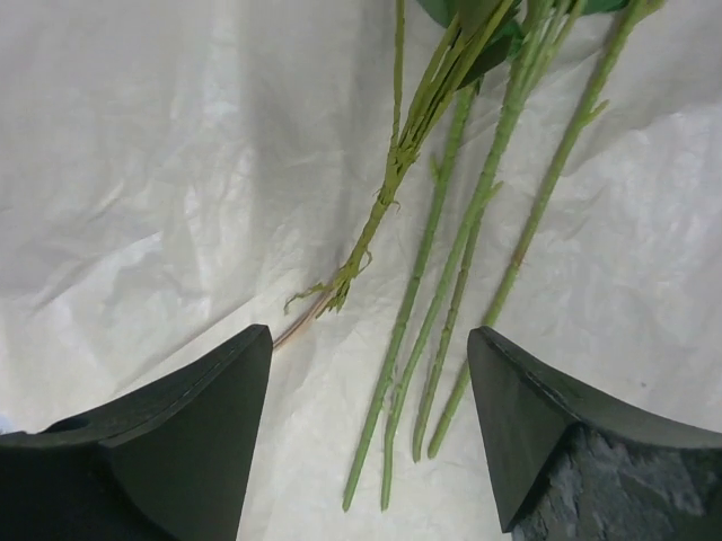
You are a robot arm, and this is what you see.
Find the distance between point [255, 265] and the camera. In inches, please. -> 10.8 in.
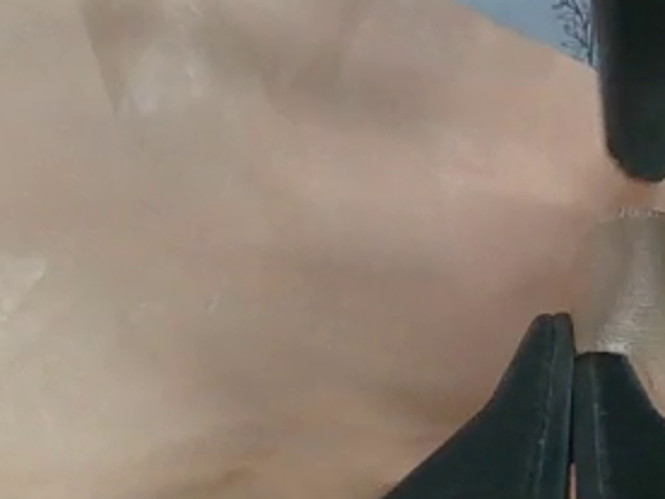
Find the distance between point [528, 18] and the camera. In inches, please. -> 10.1 in.
